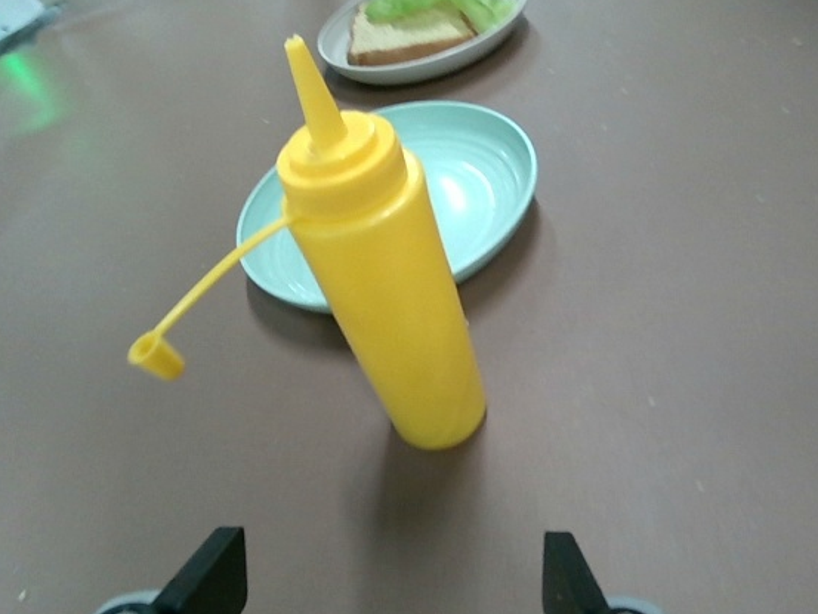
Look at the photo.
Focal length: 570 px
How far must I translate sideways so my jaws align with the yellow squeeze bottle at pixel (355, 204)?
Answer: left by 0.5 inches
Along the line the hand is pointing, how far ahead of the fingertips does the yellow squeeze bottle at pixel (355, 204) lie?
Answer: about 0.4 inches
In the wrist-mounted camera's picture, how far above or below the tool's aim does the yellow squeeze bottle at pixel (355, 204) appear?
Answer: up by 3.8 inches
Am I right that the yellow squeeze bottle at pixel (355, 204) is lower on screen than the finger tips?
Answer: no
